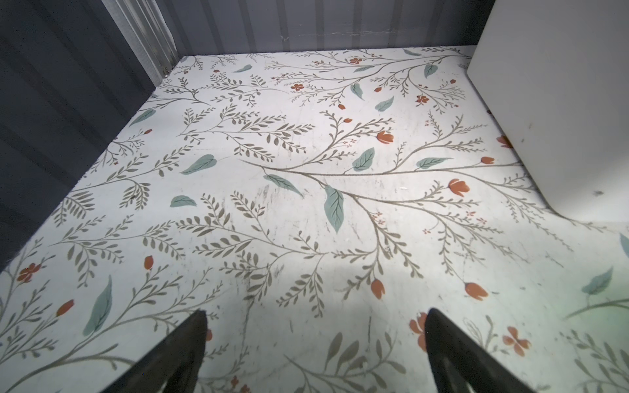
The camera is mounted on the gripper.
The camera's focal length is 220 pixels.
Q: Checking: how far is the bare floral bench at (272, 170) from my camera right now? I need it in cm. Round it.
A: 19 cm.
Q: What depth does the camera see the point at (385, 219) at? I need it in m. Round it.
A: 0.16 m.
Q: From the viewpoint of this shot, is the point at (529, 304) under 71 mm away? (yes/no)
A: No.
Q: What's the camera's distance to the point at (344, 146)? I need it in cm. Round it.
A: 21 cm.
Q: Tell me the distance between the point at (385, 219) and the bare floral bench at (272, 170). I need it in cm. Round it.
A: 10 cm.
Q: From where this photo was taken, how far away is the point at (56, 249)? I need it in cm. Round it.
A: 16 cm.
